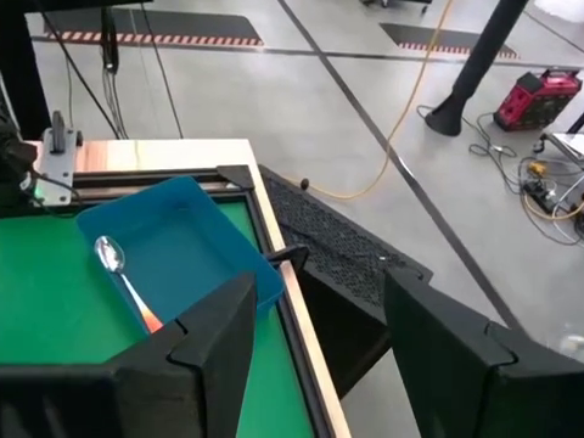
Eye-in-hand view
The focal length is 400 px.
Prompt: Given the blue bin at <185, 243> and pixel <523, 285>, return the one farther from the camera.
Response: Pixel <523, 285>.

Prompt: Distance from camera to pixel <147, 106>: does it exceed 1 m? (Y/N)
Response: Y.

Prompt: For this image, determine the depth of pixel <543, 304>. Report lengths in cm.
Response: 190.0 cm.

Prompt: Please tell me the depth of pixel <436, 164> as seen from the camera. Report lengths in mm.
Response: 2490 mm.

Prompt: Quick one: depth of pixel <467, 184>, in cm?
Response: 242.6 cm.

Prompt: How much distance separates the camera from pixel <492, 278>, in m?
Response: 1.941 m.

